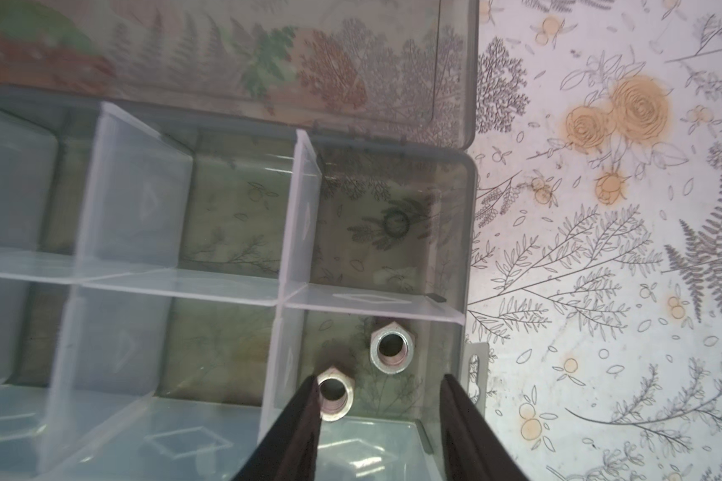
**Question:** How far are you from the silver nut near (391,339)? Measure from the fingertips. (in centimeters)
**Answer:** 6.7 cm

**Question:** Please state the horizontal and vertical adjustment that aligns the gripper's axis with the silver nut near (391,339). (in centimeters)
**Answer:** right 0.5 cm; down 3.5 cm

